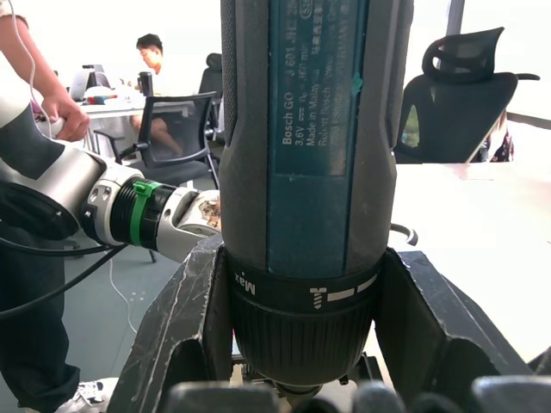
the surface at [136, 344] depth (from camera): 5.9 cm
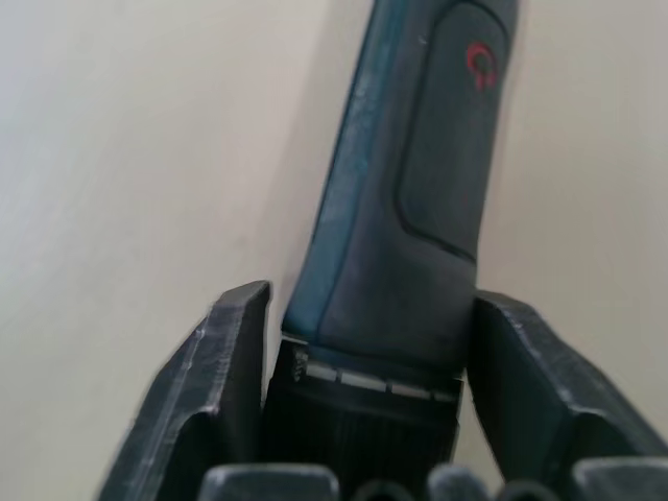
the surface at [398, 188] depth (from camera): 8.0 cm
